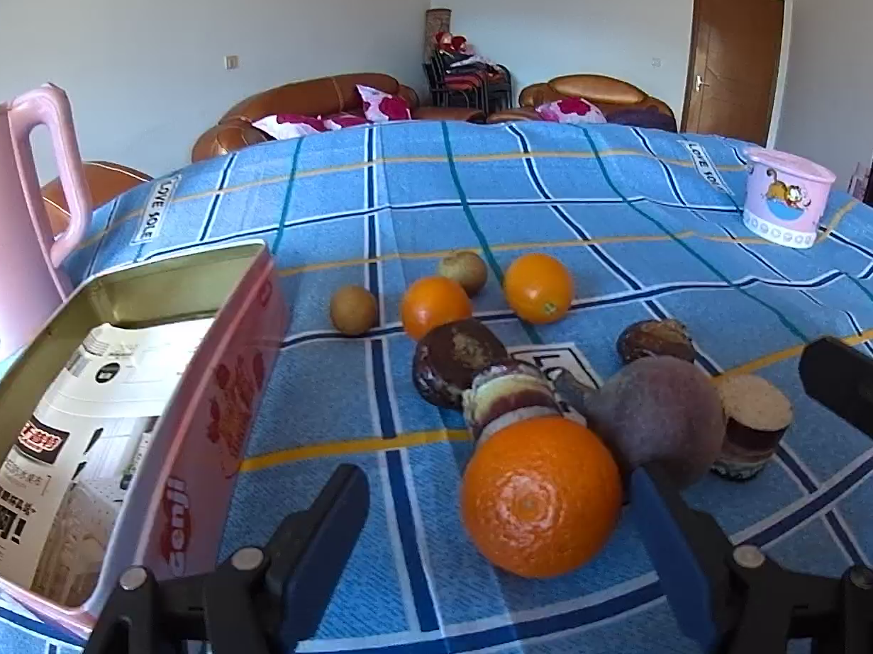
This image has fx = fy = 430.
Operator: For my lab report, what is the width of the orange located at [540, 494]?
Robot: Maybe 4.5 centimeters.
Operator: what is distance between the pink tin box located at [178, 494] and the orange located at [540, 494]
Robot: They're about 11.2 centimeters apart.
